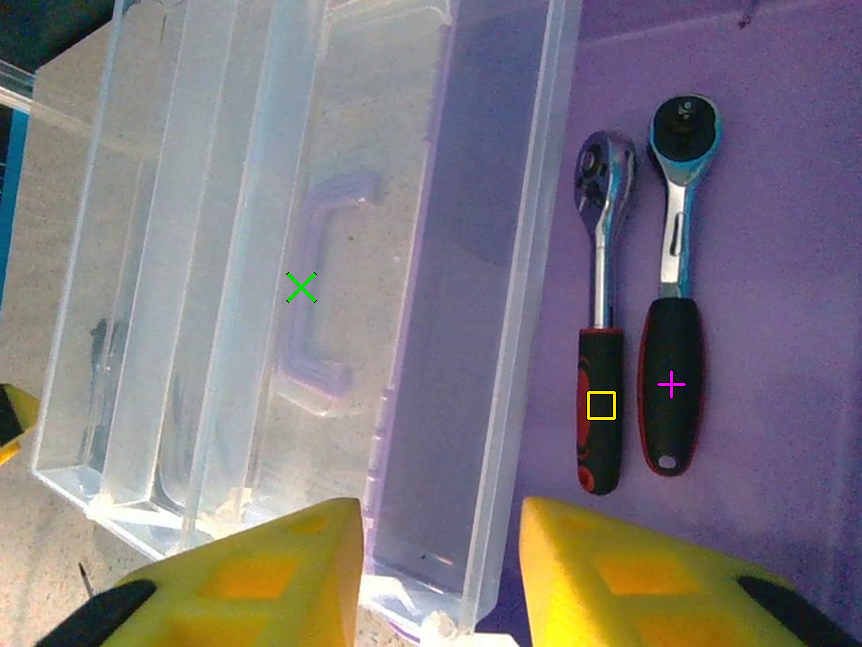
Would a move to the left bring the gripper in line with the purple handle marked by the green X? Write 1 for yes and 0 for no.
1
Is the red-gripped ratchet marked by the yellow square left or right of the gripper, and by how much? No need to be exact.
65 millimeters right, more or less.
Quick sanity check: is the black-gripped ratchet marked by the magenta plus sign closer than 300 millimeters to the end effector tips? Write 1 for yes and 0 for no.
1
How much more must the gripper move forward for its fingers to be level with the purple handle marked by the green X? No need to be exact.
Approximately 242 millimeters.
